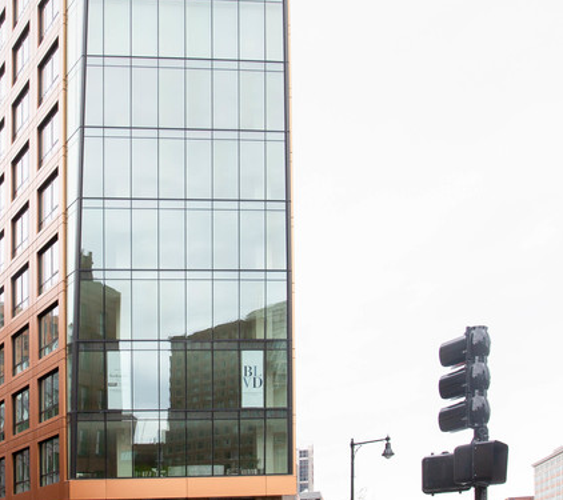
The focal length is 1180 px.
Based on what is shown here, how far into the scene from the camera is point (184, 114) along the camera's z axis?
55871 mm

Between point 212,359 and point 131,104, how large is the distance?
1263 cm

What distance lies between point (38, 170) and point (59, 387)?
40.0ft

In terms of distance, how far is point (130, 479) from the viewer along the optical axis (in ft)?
176

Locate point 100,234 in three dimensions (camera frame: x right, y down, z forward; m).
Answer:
(-8.42, -0.73, 54.49)

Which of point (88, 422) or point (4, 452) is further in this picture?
point (4, 452)

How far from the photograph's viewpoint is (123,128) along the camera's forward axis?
55.2 m

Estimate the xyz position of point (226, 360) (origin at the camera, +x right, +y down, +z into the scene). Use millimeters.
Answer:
(-2569, 5098, 54699)

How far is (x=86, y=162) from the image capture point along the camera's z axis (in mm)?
54760

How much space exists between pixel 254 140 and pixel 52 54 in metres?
12.3

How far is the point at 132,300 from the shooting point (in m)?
54.3

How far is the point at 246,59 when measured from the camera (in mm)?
56966

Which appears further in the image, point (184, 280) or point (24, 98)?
point (24, 98)

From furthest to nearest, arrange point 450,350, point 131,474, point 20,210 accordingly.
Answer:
point 20,210
point 131,474
point 450,350

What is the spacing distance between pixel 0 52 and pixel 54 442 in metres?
26.9

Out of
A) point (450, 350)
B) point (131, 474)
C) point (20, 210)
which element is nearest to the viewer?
point (450, 350)

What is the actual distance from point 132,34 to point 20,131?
40.5 feet

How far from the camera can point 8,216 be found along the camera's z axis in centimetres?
6590

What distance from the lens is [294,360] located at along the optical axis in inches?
2192

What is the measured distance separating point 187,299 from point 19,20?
73.8 ft

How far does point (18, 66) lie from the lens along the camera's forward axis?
220 ft

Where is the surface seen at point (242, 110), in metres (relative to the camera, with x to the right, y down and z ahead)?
(-1.89, -6.76, 56.44)
